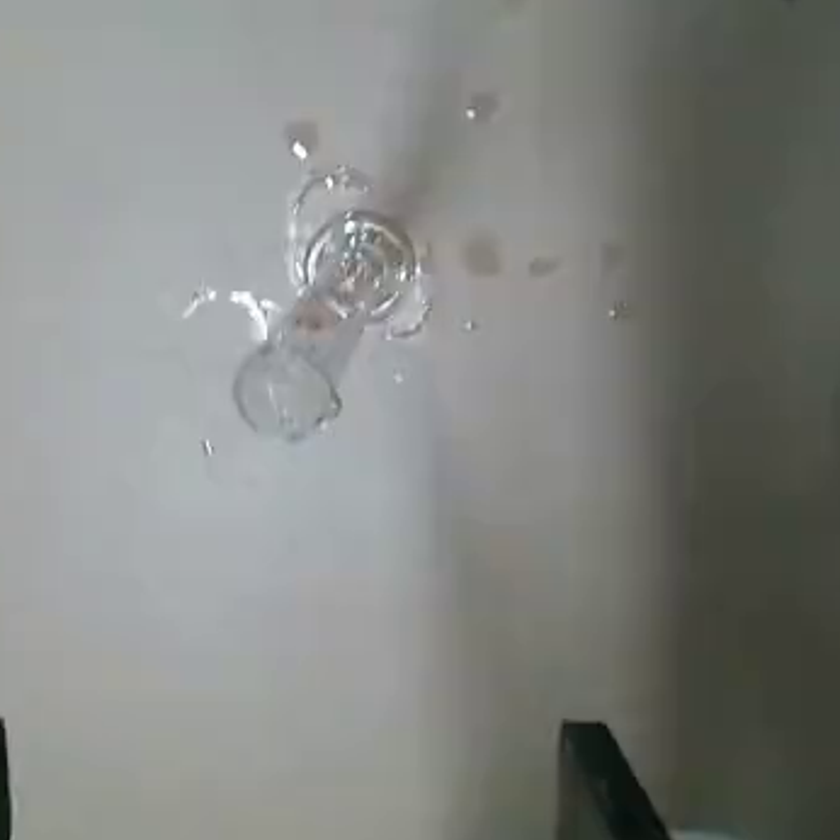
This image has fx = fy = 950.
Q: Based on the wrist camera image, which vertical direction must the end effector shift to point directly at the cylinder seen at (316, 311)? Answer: up
